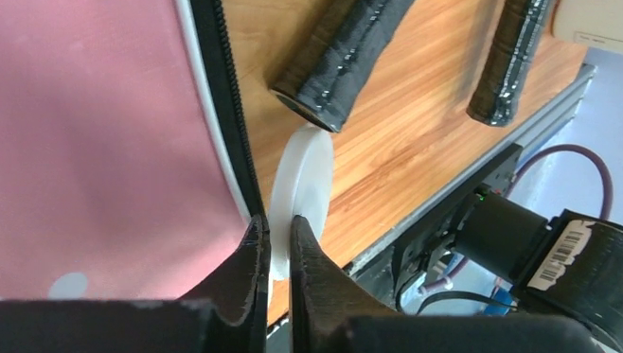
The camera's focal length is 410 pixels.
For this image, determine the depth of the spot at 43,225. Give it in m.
About 0.095 meters
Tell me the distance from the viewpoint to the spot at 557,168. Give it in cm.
About 62.3 centimeters
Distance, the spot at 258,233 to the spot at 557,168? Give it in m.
About 0.628 meters
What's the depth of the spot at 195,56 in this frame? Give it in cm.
About 10.2 centimeters
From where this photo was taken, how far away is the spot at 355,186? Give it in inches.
About 9.2 inches
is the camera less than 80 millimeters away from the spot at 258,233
No
